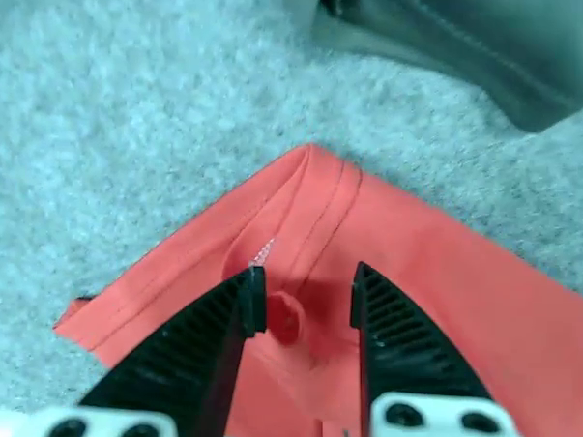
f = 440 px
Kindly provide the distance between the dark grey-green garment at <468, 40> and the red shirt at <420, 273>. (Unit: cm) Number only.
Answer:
7.7
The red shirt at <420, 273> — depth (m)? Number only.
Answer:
0.156
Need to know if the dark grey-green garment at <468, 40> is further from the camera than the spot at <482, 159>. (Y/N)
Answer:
N.
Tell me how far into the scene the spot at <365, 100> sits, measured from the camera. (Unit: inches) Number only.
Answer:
5.6
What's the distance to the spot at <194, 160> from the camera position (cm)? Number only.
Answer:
15.5
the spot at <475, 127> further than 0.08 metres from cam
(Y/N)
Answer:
Y.
